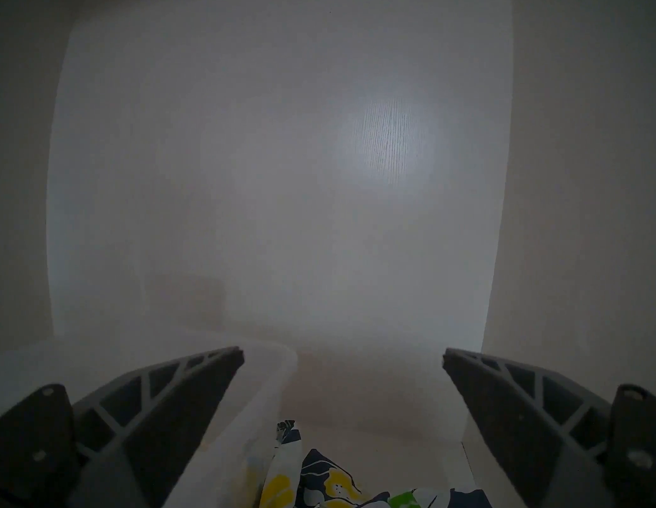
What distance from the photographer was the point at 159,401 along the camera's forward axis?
6.9 centimetres

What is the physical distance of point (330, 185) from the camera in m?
0.515

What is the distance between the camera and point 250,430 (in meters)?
0.247

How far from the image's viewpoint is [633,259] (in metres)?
0.198

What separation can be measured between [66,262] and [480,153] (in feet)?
2.853

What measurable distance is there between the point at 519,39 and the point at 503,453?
57.7 centimetres

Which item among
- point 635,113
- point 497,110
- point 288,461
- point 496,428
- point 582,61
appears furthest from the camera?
point 497,110

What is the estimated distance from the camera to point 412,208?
19.48 inches

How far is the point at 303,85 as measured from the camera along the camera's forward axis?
0.504 m

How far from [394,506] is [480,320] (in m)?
0.352

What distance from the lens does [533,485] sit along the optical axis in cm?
5.8

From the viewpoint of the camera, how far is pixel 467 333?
0.501 m

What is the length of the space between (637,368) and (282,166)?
523 millimetres

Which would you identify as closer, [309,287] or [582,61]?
[582,61]

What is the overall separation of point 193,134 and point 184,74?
4.69 inches

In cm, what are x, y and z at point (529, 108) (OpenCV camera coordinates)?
(28.3, -21.0, 39.1)

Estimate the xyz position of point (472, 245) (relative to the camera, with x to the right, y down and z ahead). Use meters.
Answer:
(0.235, -0.016, 0.483)

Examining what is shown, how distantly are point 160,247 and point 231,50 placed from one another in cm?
38.3

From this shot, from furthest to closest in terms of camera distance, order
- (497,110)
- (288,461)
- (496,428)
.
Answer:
(497,110) → (288,461) → (496,428)

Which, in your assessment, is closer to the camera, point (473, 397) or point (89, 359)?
point (473, 397)

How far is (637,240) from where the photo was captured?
0.641 ft

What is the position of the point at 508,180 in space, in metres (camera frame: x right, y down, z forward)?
(0.283, -0.118, 0.454)

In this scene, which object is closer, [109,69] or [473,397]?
[473,397]
